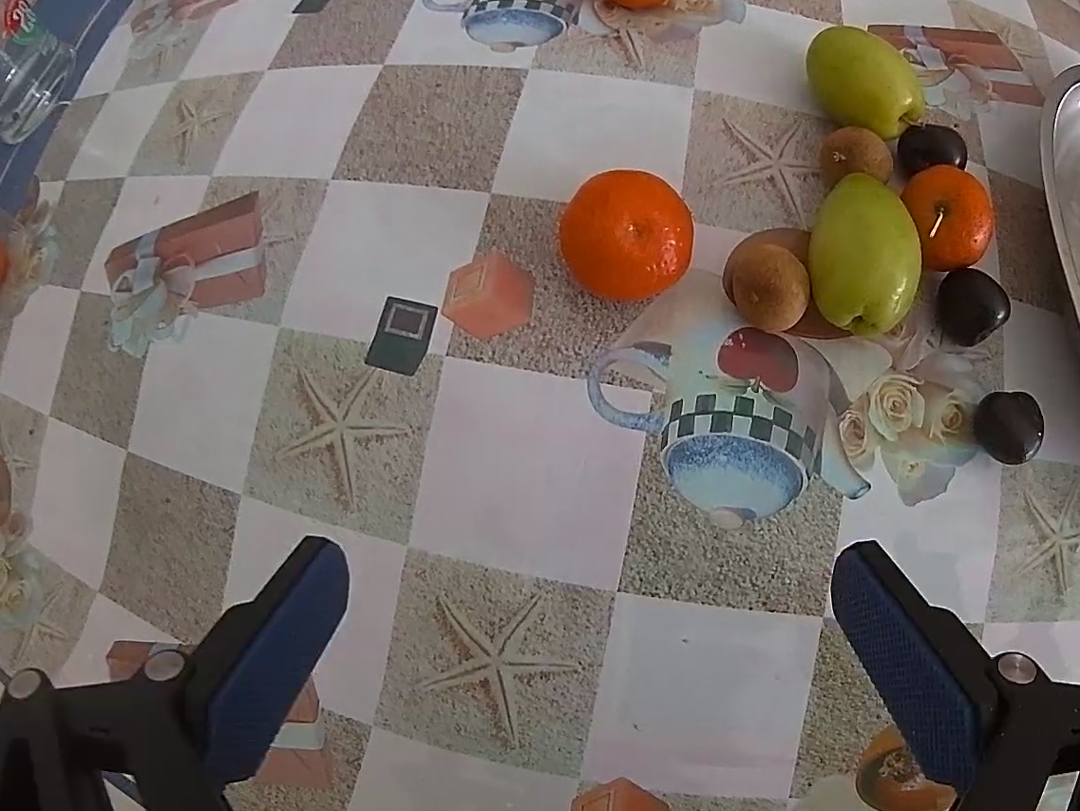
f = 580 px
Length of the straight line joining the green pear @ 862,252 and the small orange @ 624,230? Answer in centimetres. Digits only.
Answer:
7.0
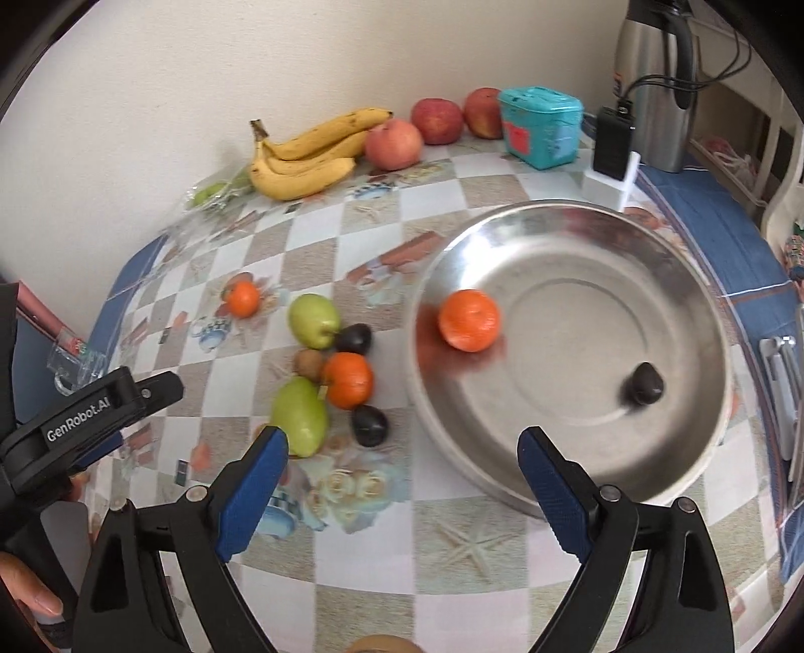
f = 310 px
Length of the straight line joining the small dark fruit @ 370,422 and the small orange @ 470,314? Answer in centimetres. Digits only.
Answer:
8.8
